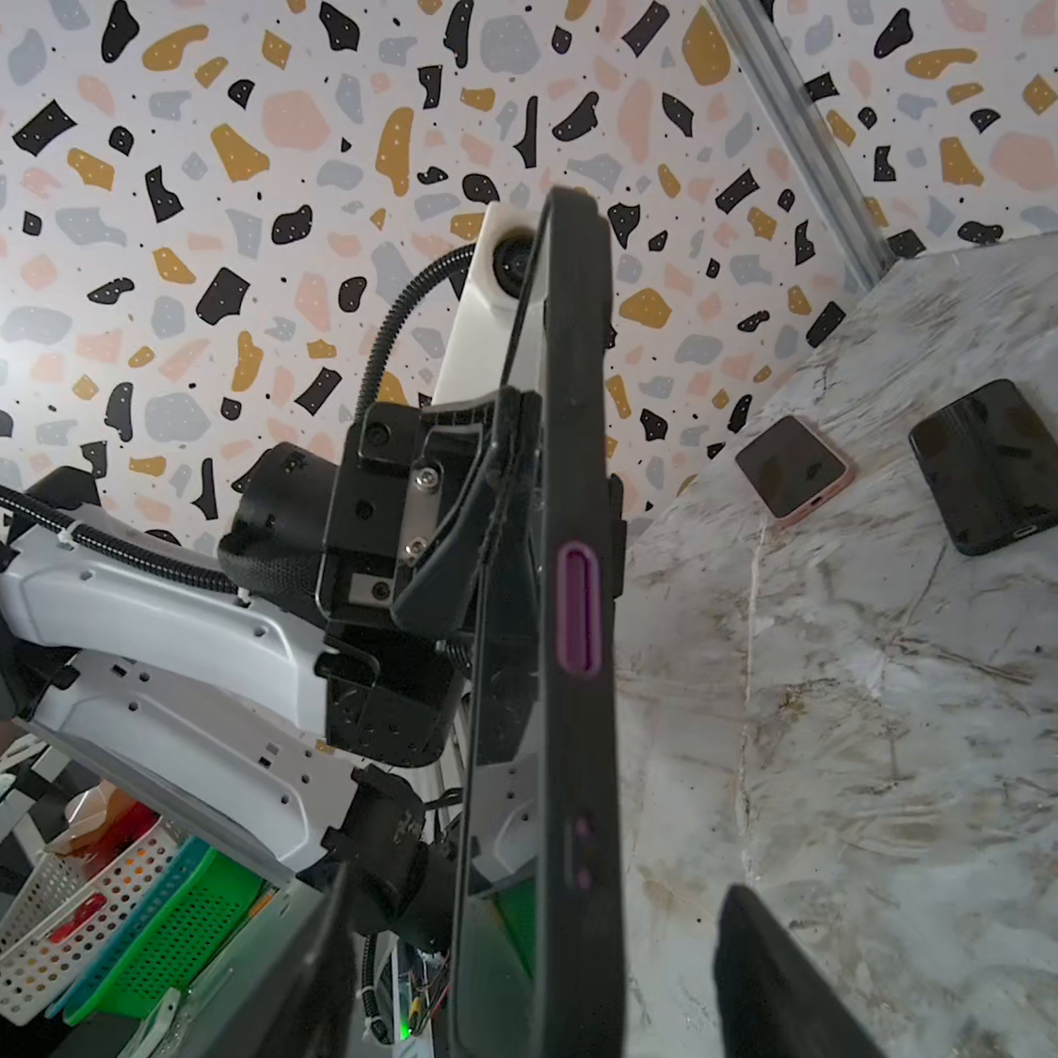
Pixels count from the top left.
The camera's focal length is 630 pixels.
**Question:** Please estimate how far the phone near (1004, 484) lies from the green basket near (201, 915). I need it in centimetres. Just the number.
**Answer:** 92

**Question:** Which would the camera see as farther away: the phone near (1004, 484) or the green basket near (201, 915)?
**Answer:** green basket

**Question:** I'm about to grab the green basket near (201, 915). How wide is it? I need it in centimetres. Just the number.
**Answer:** 9

